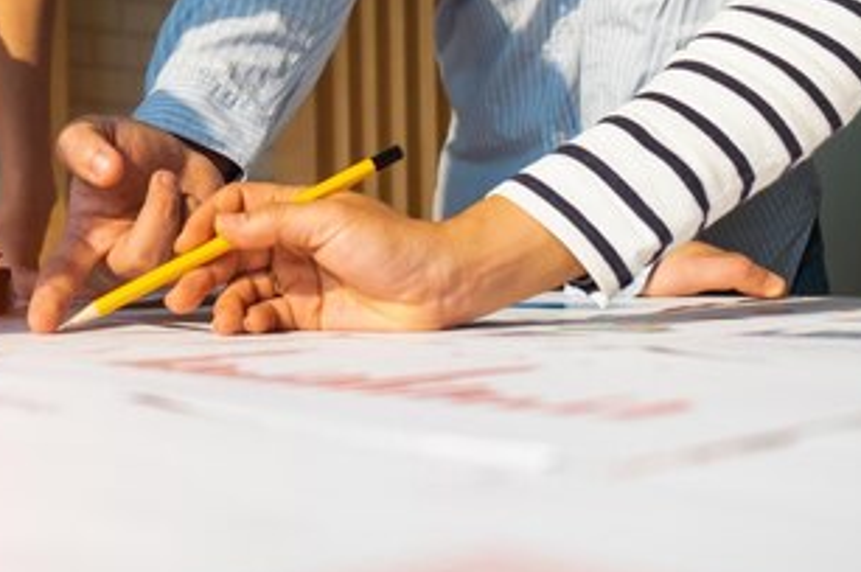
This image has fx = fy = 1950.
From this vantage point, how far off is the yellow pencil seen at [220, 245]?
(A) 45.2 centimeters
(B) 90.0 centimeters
B
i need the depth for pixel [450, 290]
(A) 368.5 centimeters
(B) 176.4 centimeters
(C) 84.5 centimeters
C
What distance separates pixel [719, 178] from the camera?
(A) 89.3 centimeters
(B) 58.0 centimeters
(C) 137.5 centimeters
A
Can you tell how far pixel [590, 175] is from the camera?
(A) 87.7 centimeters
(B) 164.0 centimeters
A
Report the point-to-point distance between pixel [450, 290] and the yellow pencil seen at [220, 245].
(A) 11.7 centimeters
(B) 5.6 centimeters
A
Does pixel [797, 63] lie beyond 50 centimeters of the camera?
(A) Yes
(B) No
A
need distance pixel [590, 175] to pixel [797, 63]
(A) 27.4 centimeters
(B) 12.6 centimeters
B
